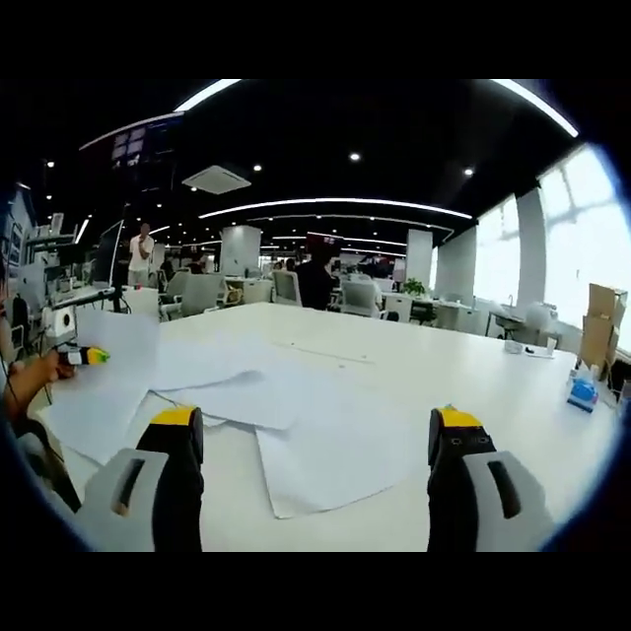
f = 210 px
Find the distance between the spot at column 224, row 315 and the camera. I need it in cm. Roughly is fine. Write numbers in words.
eighty-six centimetres
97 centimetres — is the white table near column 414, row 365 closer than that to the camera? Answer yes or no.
yes
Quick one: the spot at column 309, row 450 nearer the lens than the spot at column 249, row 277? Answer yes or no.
yes
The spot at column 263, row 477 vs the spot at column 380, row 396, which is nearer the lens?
the spot at column 263, row 477
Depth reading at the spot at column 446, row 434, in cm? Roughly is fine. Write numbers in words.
seven centimetres
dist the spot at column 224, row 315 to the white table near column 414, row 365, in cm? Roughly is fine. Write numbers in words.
seventy-seven centimetres
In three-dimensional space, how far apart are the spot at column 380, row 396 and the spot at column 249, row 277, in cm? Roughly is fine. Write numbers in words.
four hundred seventy-five centimetres
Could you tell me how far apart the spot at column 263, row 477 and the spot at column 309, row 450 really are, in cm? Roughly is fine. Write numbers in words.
seven centimetres
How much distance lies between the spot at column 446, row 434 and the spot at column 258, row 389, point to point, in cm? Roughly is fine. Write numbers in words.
thirty-one centimetres
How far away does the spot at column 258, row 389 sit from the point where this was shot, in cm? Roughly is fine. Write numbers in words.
thirty-three centimetres
